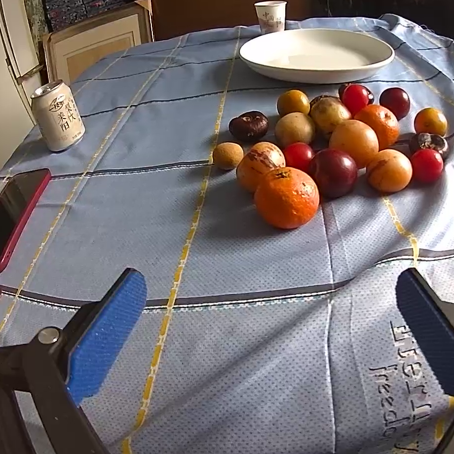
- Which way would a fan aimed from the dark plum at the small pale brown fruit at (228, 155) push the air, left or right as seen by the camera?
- Left.
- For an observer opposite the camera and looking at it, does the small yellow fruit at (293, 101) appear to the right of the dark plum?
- Yes.
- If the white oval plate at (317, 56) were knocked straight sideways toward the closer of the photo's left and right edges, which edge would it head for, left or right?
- Right.
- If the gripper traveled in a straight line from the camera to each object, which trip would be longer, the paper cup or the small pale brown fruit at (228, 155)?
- The paper cup.
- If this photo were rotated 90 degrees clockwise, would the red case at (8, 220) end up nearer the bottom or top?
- Top.
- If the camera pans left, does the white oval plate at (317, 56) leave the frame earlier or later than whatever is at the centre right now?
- Earlier.
